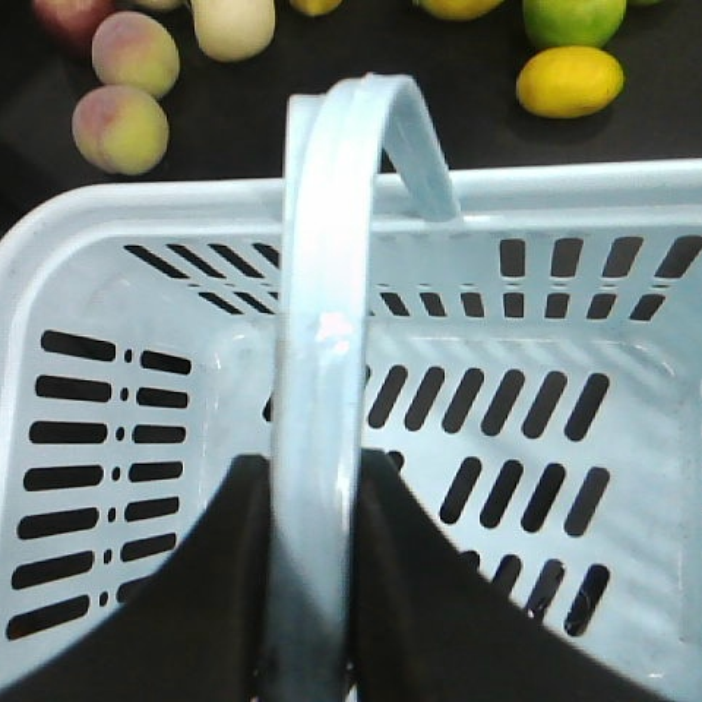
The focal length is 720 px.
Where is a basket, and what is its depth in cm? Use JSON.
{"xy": [575, 373], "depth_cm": 32.6}
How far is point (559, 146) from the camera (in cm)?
60.0
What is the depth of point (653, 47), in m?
0.618
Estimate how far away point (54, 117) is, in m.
0.696
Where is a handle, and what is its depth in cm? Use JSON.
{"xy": [337, 130], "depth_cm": 11.8}
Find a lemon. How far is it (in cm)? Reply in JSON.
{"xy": [568, 81], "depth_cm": 56.6}
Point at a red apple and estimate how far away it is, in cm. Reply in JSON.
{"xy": [70, 21], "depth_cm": 65.8}
